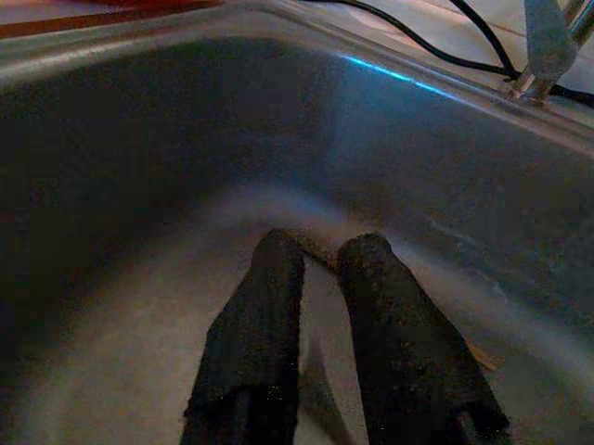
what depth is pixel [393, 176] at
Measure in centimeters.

34.5 cm

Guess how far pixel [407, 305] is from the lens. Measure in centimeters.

6.9 cm

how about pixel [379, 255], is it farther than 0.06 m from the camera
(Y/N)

Y

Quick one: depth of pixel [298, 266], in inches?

3.5 in

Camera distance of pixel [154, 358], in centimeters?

27.3 cm

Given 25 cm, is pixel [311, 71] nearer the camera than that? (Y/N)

N

